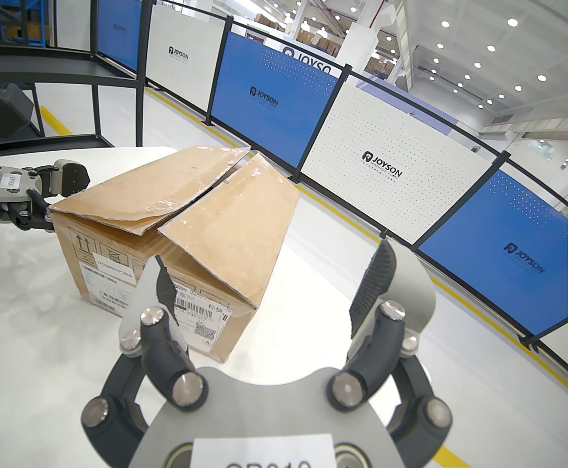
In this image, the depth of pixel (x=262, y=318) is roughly 0.39 m.
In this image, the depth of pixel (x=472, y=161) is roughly 1.73 m.
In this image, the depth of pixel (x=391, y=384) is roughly 0.38 m.
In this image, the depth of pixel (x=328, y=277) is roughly 1.46 m.
